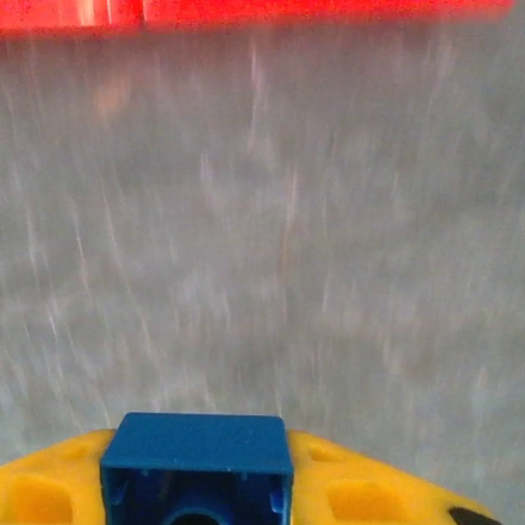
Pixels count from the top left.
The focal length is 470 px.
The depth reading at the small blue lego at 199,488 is 7.1 centimetres.
